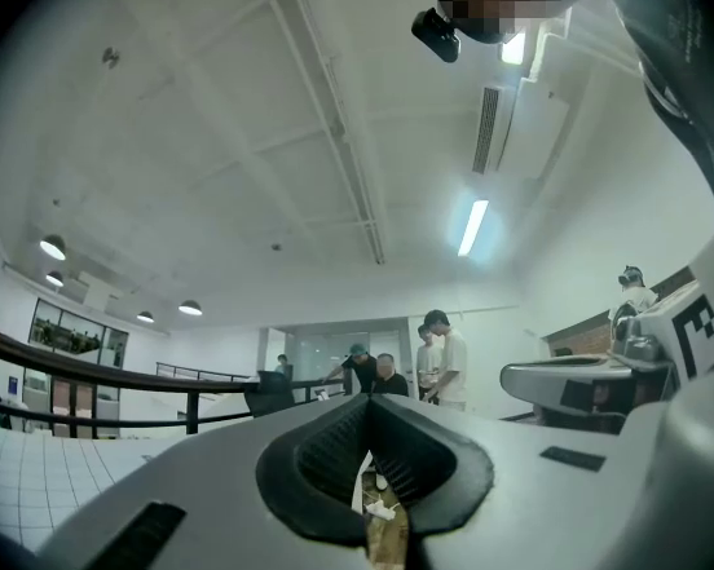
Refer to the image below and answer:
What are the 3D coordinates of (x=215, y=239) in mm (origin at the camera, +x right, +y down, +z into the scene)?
(-2936, -968, 3573)

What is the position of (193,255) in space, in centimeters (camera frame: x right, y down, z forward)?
(-375.4, -72.7, 378.8)

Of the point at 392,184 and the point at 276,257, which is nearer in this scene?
the point at 392,184

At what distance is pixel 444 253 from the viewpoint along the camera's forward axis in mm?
3906

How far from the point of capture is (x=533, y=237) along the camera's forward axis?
2804 mm

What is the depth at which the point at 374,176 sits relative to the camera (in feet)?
7.57

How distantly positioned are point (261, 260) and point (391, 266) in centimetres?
293.7

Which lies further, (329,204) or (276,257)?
(276,257)

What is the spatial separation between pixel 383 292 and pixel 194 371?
5573 mm

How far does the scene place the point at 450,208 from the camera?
2819 mm

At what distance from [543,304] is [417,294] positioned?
2421 millimetres

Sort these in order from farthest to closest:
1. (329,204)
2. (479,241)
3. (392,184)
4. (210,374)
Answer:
(210,374)
(479,241)
(329,204)
(392,184)

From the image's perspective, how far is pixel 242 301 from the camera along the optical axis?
4.52 metres

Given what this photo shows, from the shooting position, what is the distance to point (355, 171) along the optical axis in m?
2.33

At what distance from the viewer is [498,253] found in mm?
3571

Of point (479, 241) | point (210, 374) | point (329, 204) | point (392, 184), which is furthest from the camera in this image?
point (210, 374)

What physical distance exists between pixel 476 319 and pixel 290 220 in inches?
150.09

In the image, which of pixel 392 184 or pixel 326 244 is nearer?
pixel 392 184

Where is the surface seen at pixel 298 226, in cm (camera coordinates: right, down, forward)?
(-102.8, -102.1, 331.1)

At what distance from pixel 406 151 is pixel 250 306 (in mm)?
4473

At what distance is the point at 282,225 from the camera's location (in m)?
3.36

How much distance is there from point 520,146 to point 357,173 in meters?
1.76

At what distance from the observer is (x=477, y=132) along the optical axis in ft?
4.24
